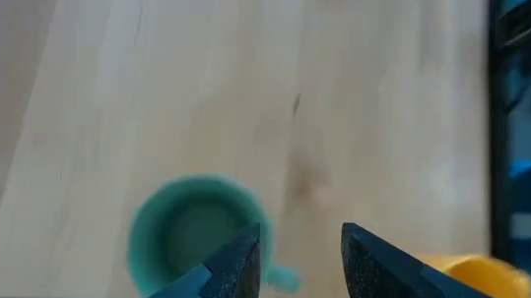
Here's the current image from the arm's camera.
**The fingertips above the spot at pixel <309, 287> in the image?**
Yes

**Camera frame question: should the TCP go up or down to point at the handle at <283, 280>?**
Down

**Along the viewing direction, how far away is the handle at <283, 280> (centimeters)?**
30.0 centimetres

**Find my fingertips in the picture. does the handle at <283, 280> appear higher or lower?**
Lower

